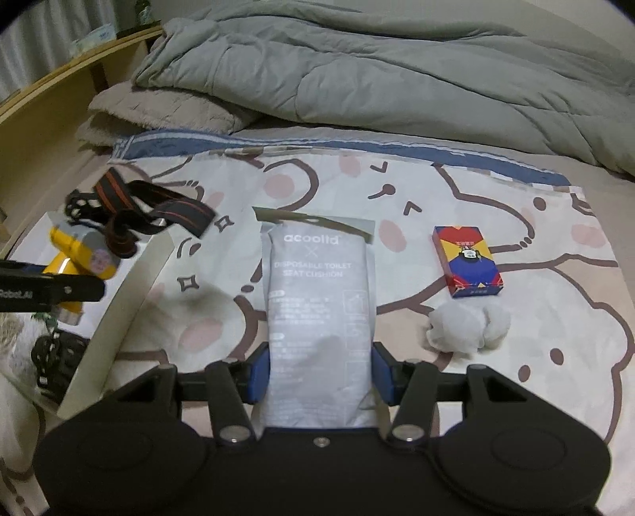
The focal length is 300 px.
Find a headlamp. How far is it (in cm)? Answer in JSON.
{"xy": [76, 254], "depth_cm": 14.9}
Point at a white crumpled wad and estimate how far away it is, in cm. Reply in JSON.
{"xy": [464, 326], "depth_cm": 22.1}
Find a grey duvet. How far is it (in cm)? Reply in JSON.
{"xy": [397, 79], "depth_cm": 49.3}
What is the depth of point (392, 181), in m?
0.379
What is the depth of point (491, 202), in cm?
35.7
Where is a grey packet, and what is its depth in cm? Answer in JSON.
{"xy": [318, 286], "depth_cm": 14.5}
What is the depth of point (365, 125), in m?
0.540
